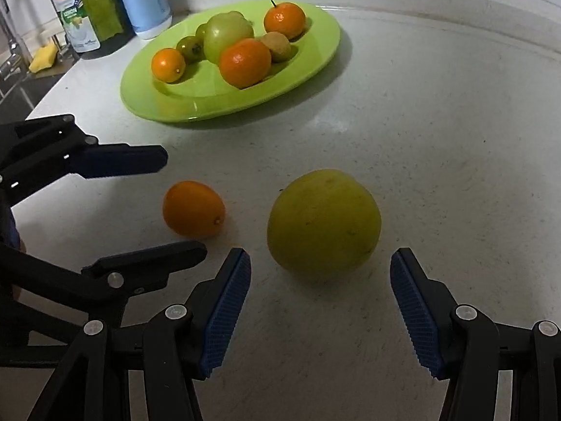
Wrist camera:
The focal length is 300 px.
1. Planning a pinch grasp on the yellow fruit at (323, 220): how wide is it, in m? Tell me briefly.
To grasp the yellow fruit at (323, 220), the gripper must open about 0.051 m.
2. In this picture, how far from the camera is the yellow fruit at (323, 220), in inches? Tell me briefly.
The camera is separated from the yellow fruit at (323, 220) by 4.6 in.
